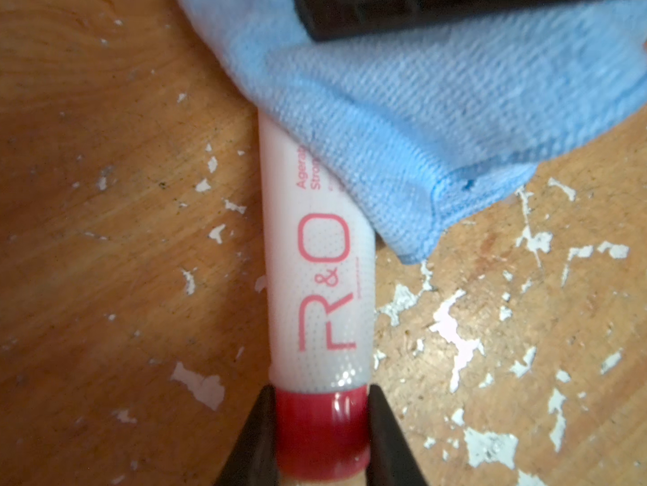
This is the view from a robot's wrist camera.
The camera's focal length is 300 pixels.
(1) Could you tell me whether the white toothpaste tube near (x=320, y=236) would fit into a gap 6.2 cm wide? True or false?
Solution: true
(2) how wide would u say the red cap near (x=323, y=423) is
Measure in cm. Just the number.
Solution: 2.3
